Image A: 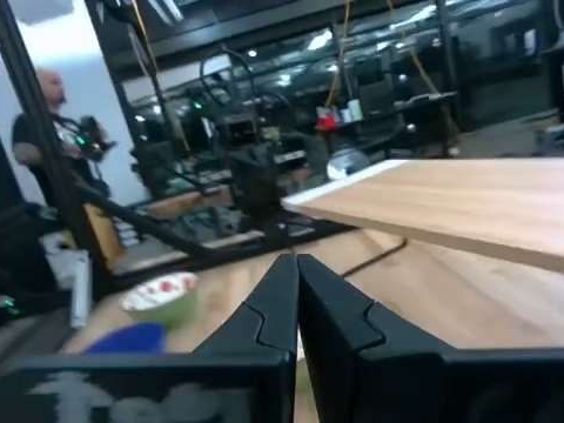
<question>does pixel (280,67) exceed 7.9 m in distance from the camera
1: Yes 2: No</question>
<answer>2</answer>
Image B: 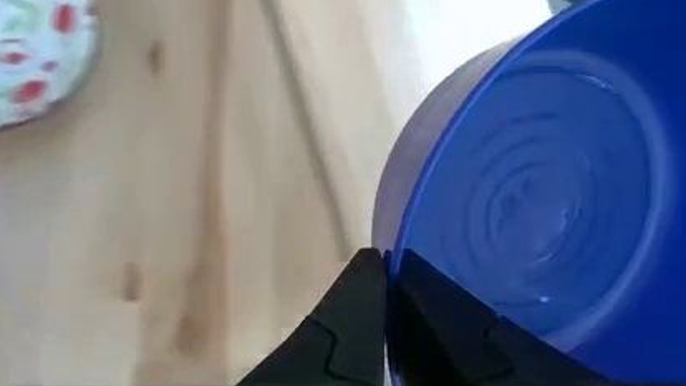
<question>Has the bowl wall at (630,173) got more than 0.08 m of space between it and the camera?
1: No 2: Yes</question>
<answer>2</answer>
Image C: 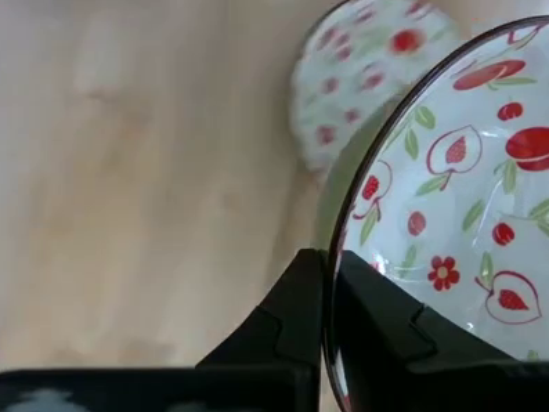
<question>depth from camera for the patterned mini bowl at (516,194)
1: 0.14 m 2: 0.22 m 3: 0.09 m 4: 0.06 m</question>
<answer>1</answer>
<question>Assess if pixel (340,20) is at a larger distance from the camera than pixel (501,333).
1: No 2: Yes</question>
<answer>2</answer>
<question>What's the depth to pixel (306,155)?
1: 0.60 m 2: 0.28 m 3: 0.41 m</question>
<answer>2</answer>
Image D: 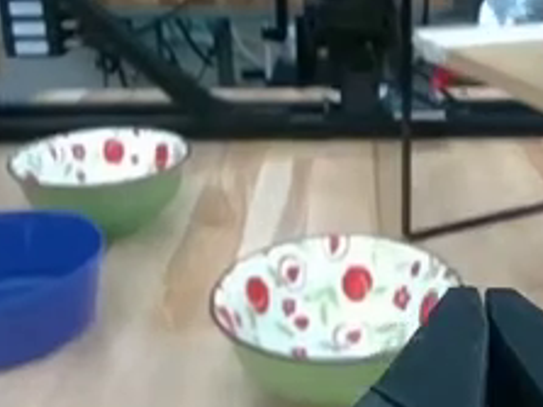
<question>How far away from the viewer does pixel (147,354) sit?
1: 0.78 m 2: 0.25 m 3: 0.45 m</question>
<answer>3</answer>
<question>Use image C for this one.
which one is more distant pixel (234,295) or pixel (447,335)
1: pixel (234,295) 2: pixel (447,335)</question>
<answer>1</answer>
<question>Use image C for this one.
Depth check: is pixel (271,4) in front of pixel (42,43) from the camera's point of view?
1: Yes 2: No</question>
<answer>2</answer>
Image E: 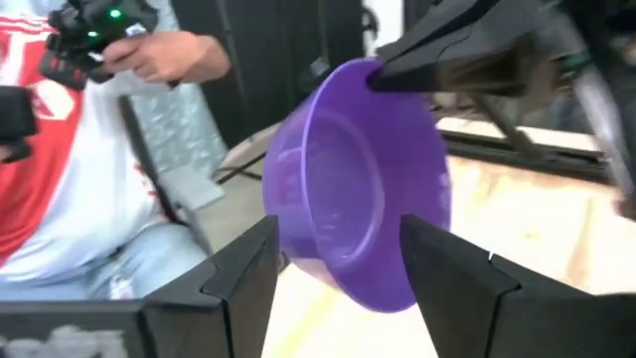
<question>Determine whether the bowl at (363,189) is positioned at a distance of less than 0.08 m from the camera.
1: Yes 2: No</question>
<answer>2</answer>
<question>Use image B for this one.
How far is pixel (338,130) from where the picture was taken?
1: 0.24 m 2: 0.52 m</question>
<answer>1</answer>
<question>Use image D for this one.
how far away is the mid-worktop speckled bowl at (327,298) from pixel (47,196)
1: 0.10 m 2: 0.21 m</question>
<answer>2</answer>
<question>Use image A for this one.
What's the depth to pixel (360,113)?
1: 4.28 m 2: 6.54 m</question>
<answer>1</answer>
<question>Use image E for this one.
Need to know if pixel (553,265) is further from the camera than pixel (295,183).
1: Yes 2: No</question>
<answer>1</answer>
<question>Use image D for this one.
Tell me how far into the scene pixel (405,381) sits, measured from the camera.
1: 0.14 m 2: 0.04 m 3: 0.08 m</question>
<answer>3</answer>
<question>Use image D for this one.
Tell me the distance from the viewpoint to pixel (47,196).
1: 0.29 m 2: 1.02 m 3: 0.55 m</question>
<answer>3</answer>
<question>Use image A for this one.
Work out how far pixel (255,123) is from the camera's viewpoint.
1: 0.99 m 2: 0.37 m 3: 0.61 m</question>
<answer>3</answer>
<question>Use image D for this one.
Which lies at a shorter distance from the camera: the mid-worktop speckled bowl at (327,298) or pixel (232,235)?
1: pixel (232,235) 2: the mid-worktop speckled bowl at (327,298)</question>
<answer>2</answer>
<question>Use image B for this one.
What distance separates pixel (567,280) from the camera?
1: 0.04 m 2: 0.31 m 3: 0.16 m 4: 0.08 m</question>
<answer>3</answer>
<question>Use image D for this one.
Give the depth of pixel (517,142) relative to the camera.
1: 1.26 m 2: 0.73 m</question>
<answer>2</answer>
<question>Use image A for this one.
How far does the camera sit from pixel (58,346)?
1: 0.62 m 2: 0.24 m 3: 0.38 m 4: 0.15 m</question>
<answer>1</answer>
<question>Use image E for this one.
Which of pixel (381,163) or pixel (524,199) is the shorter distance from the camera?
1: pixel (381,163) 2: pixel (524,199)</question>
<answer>1</answer>
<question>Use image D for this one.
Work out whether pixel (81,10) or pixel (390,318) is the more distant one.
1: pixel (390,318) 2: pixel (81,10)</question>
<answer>2</answer>
